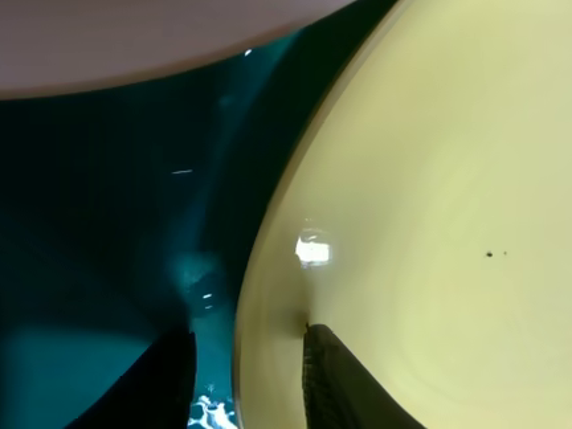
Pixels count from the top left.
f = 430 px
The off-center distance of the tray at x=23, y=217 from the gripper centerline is 4 cm left.
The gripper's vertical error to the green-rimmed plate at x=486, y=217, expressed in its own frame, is 2 cm up.
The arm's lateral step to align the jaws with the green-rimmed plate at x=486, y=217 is 6 cm right.
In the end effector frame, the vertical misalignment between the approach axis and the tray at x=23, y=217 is 3 cm up.
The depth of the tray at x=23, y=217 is 8 cm.
